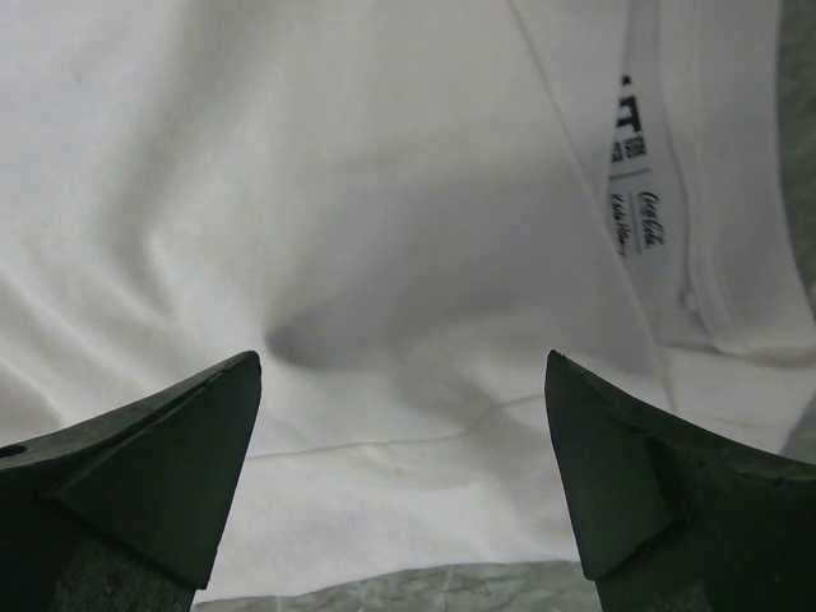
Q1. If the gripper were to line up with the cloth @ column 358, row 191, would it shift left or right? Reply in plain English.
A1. Measured against the claw, the cloth @ column 358, row 191 lies left.

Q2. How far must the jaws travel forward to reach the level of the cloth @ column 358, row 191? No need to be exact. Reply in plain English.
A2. The cloth @ column 358, row 191 lies ahead of the gripper tips, along the gripper axis, by 4 centimetres.

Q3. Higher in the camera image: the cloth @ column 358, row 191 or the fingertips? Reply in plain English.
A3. In the camera image, the cloth @ column 358, row 191 appears higher than the fingertips.

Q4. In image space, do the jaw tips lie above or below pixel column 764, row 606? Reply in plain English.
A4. In the photo, the jaw tips are above pixel column 764, row 606.

